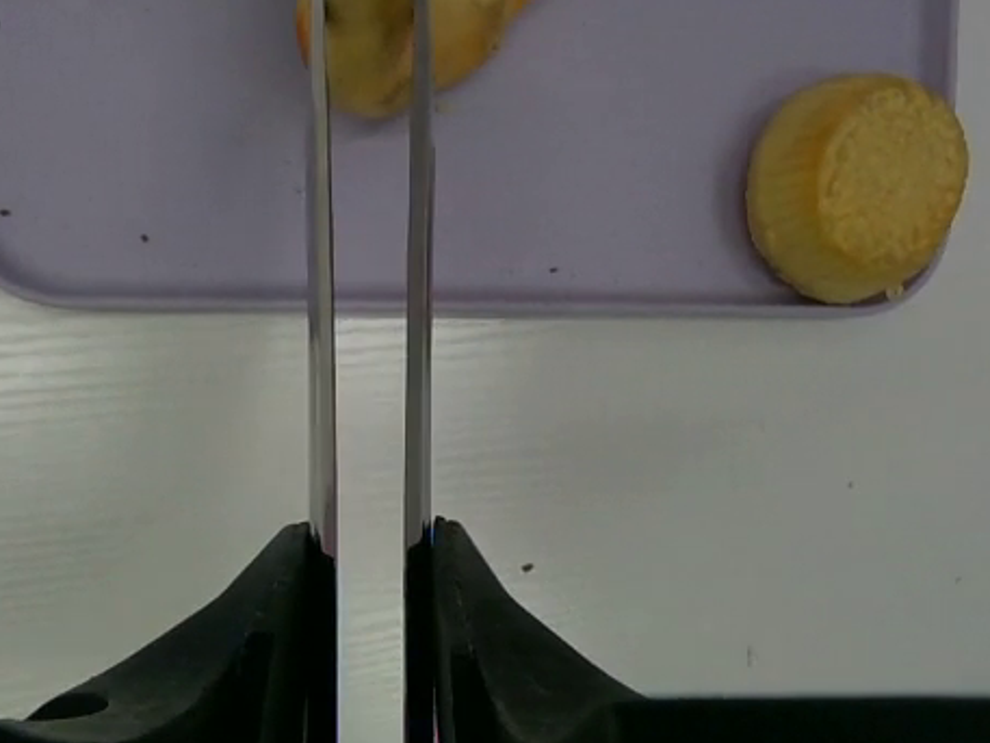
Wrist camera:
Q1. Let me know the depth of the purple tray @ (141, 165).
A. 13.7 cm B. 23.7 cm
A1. B

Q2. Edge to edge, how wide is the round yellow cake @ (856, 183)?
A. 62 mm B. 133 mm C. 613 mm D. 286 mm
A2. A

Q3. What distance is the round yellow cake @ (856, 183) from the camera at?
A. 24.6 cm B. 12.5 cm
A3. A

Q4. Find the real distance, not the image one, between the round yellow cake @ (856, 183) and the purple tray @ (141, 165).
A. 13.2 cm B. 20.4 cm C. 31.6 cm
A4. B

